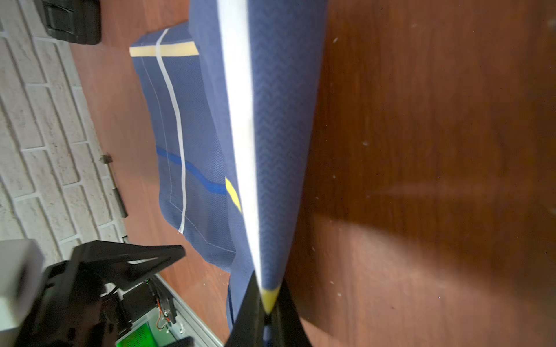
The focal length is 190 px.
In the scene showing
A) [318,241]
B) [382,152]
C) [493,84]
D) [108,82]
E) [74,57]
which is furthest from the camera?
[74,57]

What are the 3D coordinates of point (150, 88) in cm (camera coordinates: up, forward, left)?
(8.3, 20.9, 13.0)

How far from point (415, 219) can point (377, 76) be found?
2.39 inches

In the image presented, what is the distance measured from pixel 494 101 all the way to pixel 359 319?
0.12m

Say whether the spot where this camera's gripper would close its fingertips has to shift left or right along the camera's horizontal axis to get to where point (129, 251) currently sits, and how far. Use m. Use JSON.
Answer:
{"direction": "left", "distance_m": 0.133}

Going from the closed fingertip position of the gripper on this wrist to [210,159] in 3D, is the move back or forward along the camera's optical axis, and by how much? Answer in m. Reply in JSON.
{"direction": "forward", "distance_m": 0.064}

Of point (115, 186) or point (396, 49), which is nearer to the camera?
point (396, 49)

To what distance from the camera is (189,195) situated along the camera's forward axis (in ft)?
0.67

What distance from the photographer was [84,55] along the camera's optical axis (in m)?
0.39

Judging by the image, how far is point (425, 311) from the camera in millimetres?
93

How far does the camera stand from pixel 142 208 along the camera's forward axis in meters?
0.39

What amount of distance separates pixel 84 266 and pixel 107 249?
0.068 feet

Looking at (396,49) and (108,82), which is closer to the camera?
(396,49)

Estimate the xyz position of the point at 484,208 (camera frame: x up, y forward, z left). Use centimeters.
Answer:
(-1.2, 7.1, -7.8)

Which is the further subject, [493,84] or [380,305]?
[380,305]

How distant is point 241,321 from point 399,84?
9.9 cm

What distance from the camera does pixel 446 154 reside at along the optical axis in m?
0.07

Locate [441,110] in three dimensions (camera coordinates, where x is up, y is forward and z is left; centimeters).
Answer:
(2.1, 7.2, -6.3)

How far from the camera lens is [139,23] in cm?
20.9

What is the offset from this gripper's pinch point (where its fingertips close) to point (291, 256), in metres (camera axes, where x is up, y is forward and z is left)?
(-0.008, 0.049, -0.014)

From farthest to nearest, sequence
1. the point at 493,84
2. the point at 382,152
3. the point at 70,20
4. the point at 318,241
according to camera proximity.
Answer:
the point at 70,20, the point at 318,241, the point at 382,152, the point at 493,84

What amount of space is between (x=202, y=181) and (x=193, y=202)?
3.6 centimetres

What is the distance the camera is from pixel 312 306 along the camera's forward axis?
0.14 metres

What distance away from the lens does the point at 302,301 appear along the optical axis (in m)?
0.15

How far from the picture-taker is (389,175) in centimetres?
8.8

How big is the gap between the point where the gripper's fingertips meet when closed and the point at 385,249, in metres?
0.06

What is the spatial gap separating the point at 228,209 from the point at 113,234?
73.6 cm
